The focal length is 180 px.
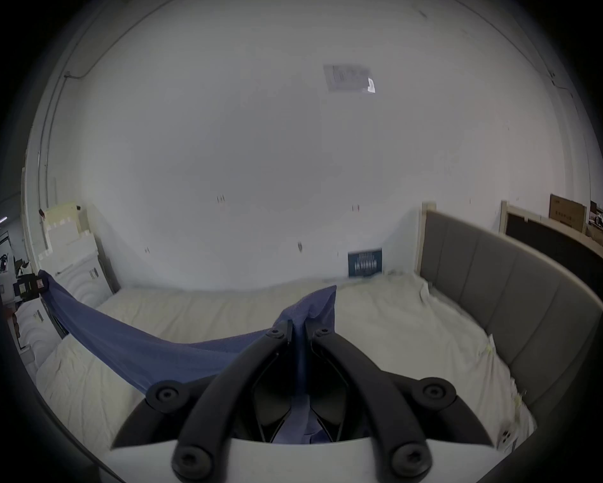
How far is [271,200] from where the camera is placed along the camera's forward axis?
78.2 cm

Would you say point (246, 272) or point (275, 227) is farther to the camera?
point (246, 272)

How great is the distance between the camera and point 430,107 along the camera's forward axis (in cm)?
61.6

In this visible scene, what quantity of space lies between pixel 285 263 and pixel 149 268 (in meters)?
0.904

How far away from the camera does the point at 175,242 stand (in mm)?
833

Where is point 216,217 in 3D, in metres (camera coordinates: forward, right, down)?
(0.799, -0.404, -0.114)

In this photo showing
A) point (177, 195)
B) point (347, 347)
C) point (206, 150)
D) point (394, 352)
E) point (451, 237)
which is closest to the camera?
point (347, 347)

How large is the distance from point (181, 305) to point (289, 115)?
3.301 feet

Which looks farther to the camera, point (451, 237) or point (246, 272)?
point (246, 272)

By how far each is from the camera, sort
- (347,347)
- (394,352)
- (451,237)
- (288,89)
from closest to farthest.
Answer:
(347,347) → (394,352) → (451,237) → (288,89)

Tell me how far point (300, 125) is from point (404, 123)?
50.9 centimetres

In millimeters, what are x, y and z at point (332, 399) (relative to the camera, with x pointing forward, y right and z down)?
(62, 14, 74)

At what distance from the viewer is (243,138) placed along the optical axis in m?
0.689

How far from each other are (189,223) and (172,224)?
0.382 feet

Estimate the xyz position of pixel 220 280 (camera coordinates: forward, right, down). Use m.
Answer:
(0.903, -0.436, 0.211)

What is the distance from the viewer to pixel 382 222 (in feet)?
2.699

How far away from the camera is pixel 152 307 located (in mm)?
695

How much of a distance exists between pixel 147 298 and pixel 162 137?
0.906 m

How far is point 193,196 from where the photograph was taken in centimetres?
76.2

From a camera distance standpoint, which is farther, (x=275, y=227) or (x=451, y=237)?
(x=275, y=227)

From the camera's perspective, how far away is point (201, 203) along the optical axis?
2.538 ft

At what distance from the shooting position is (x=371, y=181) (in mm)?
760

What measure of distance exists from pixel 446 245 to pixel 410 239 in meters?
0.353
